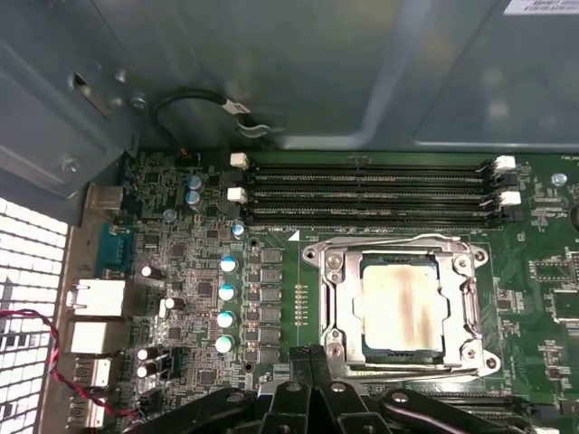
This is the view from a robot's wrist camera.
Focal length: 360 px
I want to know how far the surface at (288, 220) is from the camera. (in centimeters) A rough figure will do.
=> About 20 cm.
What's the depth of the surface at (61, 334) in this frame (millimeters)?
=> About 162 mm.
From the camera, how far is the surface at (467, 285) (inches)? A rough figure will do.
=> About 7 in.
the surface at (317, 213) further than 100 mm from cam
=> Yes.
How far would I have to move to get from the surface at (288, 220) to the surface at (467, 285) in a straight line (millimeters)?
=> About 102 mm.
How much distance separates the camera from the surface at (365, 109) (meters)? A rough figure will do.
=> About 0.18 m.
